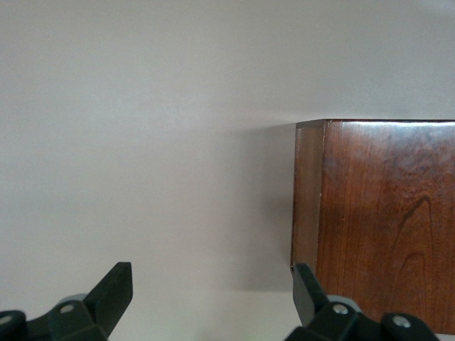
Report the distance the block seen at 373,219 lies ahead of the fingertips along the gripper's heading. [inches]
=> 9.9 in
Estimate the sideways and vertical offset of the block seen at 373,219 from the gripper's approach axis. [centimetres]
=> right 23.0 cm, down 3.1 cm
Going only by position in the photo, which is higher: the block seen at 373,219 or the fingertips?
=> the block seen at 373,219
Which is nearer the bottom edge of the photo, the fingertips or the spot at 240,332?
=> the spot at 240,332
